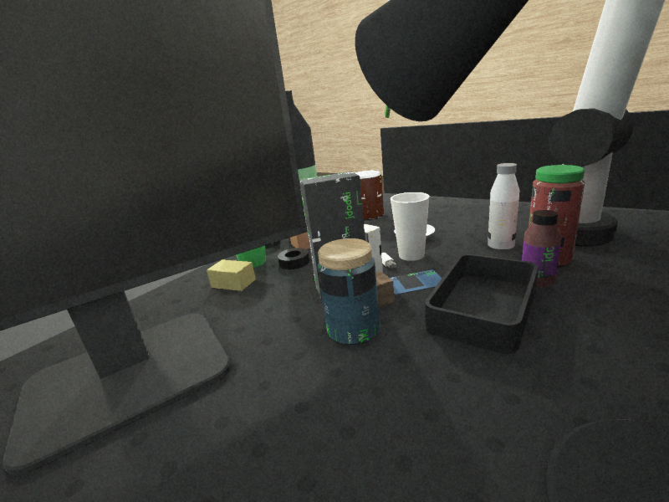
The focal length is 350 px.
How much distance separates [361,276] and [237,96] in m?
0.254

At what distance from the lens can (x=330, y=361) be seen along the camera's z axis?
42.0 cm

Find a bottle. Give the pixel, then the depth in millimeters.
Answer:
[503, 208], 613 millimeters

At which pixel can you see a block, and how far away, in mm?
(231, 274), 602 mm

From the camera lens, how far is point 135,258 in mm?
400

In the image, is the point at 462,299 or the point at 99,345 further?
the point at 462,299

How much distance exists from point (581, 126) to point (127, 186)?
0.649 meters

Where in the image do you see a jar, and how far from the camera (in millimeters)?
(349,290), 406 millimeters

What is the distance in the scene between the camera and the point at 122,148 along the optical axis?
1.200 feet

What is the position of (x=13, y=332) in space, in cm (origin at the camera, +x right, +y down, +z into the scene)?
(-177.3, 45.1, 196.1)

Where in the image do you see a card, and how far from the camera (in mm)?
(415, 281), 569 mm

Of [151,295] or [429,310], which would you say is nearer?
[429,310]

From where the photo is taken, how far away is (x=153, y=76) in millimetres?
364

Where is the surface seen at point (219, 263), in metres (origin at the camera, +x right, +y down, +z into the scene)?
(-0.207, 0.023, 0.638)

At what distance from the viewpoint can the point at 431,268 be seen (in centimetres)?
60.7

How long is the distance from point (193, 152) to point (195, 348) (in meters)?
0.244

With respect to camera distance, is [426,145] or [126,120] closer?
[126,120]

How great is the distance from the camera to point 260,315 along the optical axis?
532 mm

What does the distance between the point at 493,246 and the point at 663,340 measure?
290 millimetres

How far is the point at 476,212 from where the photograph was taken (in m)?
0.844

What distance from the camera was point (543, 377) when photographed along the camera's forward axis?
1.179ft
